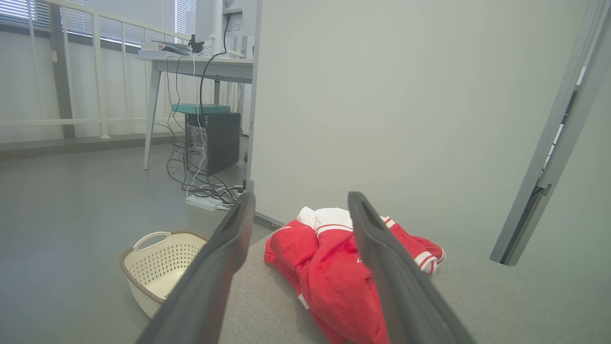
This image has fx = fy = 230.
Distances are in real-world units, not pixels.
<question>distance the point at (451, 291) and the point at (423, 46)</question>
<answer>0.659 metres</answer>
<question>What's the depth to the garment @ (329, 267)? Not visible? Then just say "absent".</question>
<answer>0.248 metres</answer>
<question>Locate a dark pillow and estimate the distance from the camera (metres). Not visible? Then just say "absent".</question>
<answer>absent</answer>
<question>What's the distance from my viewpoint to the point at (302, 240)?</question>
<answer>0.309 metres</answer>
